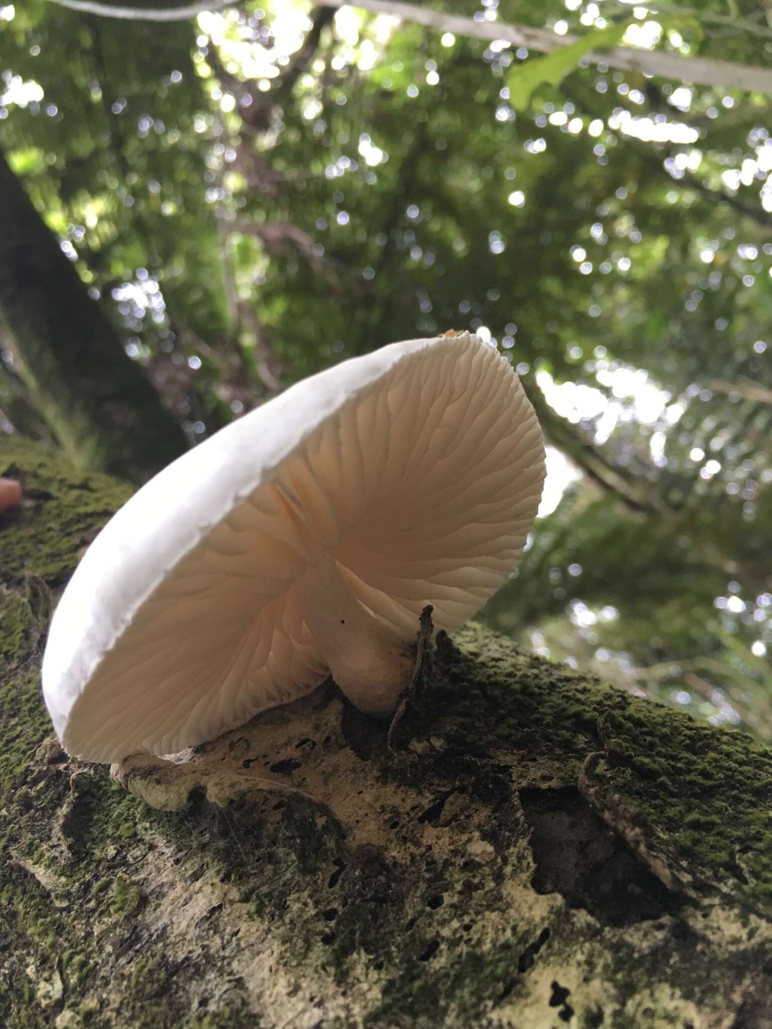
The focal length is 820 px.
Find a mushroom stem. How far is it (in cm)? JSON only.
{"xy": [353, 641], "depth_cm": 15.1}
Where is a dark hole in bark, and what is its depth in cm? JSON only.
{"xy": [590, 860], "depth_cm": 11.8}
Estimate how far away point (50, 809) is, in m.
0.151
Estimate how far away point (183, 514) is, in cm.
10.6
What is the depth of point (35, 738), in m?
0.166
